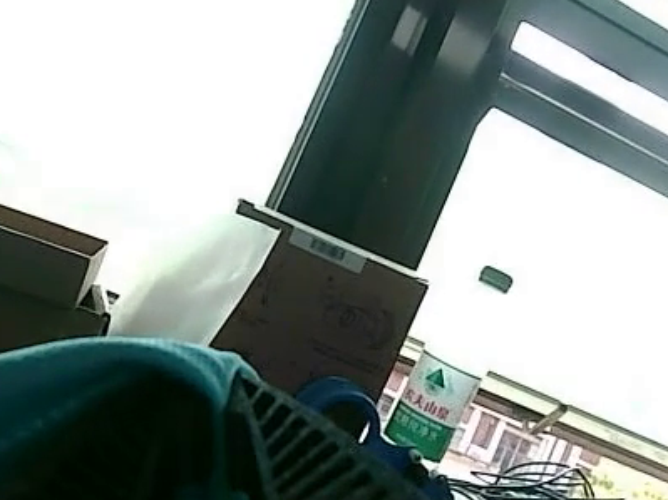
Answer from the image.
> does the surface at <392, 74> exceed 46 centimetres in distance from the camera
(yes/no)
Yes.
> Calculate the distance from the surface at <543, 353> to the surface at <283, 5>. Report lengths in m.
0.602 metres.
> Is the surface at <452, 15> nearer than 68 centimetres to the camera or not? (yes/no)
No.
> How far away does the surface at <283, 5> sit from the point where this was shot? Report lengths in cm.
100.8 centimetres.
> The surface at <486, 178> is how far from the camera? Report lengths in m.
1.066 metres.
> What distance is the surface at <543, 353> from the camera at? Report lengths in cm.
111.8 centimetres.
